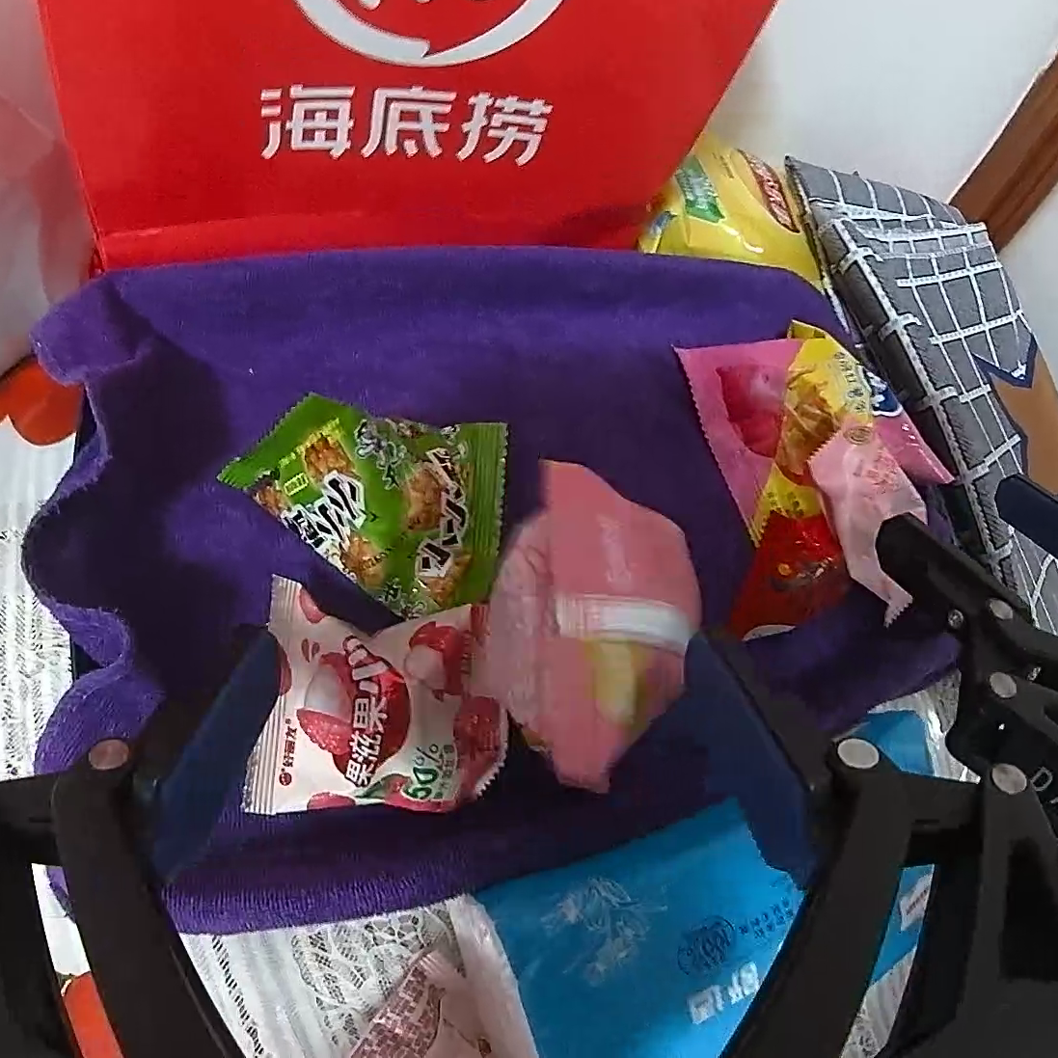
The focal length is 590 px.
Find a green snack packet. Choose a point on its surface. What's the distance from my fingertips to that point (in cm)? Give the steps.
Where the fingertips would meet: at (481, 629), depth ≈ 13.1 cm
Green snack packet: at (397, 502), depth ≈ 15.2 cm
Ahead = object depth - fingertip depth = 15.2 - 13.1 = 2.1 cm
Right of the fingertips ≈ -2.2 cm
Down from the fingertips ≈ -2.8 cm
Distance = sqrt(ahead^2 + right^2 + down^2) = sqrt(2.1^2 + (-2.2)^2 + (-2.8)^2) = 4.1 cm
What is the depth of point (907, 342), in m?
0.24
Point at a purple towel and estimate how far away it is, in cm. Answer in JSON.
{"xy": [146, 555], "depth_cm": 15.5}
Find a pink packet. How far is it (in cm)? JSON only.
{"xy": [376, 720], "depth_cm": 14.1}
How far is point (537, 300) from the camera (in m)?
0.24
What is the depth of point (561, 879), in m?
0.12
